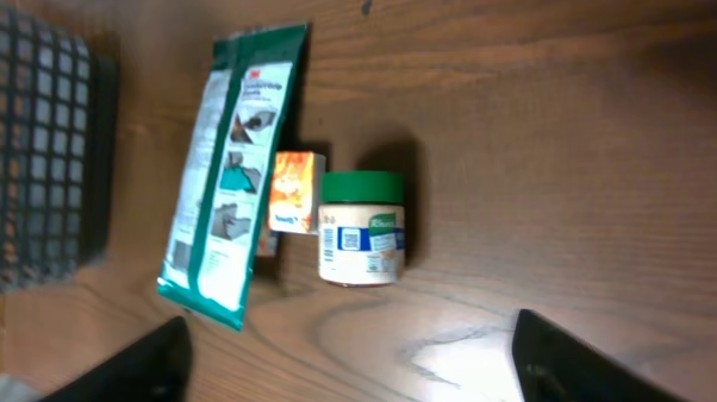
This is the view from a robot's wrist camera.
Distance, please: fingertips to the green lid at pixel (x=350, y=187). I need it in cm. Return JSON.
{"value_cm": 18.8}
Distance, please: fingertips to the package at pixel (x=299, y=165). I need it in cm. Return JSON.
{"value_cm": 26.9}
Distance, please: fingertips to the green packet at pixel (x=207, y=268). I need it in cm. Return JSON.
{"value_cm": 31.7}
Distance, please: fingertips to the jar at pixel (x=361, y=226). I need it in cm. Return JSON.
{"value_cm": 18.0}
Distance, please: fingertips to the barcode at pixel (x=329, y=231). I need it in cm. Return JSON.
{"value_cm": 18.9}
